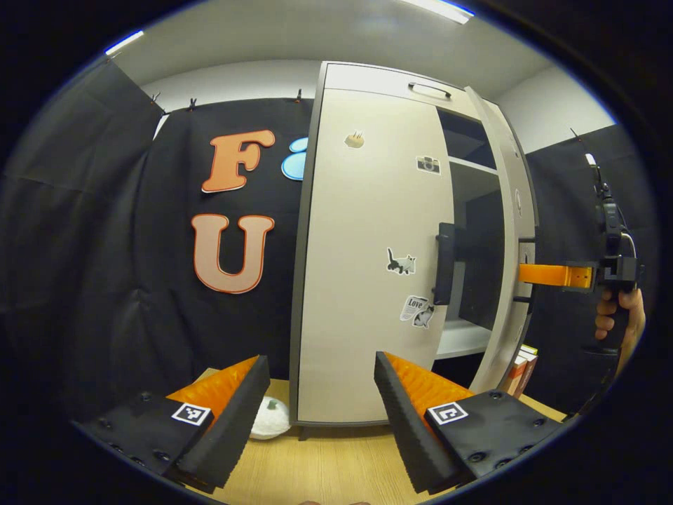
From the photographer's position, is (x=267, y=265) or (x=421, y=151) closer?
(x=421, y=151)

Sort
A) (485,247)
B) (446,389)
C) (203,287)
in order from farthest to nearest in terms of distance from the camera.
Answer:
(203,287) → (485,247) → (446,389)

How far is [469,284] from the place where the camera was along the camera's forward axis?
2.132ft

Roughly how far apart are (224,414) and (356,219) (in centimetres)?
33.0

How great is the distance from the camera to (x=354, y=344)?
352 mm

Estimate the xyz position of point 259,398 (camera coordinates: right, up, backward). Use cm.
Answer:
(-4.5, -10.3, -10.5)

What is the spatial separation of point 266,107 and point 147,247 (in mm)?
836

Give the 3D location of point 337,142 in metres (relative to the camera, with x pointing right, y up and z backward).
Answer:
(0.005, 0.222, -0.357)

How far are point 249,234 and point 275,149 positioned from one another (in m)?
0.393

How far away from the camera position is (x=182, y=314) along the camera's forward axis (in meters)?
0.725

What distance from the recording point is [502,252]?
48.4 centimetres

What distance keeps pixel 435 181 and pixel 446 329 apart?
46.3cm

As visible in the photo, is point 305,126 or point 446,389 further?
point 305,126

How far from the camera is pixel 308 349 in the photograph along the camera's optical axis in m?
0.348

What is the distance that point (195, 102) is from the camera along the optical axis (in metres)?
0.740

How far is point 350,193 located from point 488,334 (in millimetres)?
535

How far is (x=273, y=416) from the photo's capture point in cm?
33.9

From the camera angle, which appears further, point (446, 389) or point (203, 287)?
point (203, 287)

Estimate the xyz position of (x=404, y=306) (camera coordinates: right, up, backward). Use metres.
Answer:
(0.116, -0.102, -0.356)

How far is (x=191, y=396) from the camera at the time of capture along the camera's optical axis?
7.0 centimetres

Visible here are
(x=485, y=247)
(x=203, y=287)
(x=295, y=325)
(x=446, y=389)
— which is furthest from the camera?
(x=203, y=287)

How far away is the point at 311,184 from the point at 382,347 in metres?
0.338

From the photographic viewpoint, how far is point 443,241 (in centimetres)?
32.2
